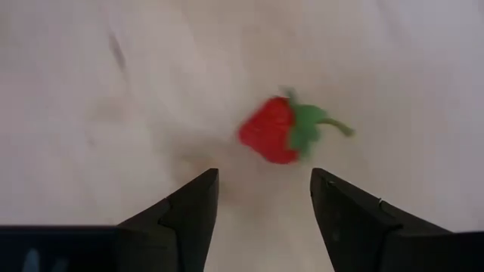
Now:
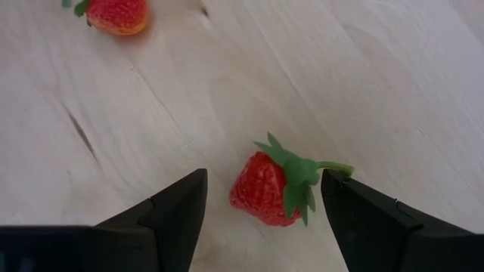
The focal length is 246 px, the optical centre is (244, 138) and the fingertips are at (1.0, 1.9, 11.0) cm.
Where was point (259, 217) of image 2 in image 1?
[262, 154]
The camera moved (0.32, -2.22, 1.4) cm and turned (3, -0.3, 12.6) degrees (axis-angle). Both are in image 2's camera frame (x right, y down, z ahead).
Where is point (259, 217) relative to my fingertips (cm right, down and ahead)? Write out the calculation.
Match in image 1: (262, 154)
Lens distortion: small
Corrected for the turn = (262, 154) rotated by (-3, 0.3, -12.6) degrees = (268, 162)
Parallax in y = 162 - 217 = -55 px
Pixels from centre = 162 - 138 = 24 px
Depth = (focal length * move down - pixels from centre * move ahead) / parallax = (246 * (-2.22) - 24 * 1.4) / (-55) = (-546.12 - 33.6) / (-55) = -579.72 / (-55) = 10.5 cm
Right of the camera = (x - centre x) * depth / focal length = (259 - 244) * 10.5 / 246 = 0.6 cm
Down from the camera = (y - centre y) * depth / focal length = (217 - 138) * 10.5 / 246 = 3.4 cm
From the fingertips = (right, down, depth) - fingertips = (0.6, 3.4, 10.5) - (1.0, 1.9, 11.0) = (-0.4, 1.5, -0.5) cm
Between the fingers? maybe
